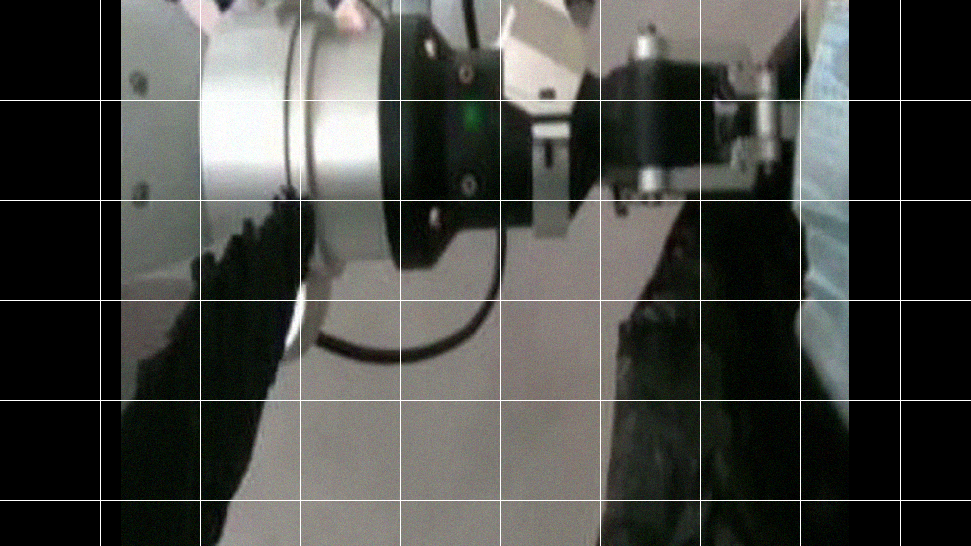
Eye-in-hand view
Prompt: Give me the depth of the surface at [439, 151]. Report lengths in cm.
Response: 24.6 cm

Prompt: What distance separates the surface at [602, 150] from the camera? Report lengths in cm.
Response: 24.2 cm

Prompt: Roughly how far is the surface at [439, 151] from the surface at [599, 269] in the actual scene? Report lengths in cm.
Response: 34.7 cm

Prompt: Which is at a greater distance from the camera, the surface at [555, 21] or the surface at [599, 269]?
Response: the surface at [599, 269]

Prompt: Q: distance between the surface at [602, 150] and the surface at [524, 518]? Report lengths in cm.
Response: 44.4 cm

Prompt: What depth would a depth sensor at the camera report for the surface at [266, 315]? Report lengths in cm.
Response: 11.9 cm

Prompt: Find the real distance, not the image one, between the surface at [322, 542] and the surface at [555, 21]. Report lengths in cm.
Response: 47.6 cm

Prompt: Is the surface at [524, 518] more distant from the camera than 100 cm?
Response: no

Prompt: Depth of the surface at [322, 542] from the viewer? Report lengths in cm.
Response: 63.7 cm

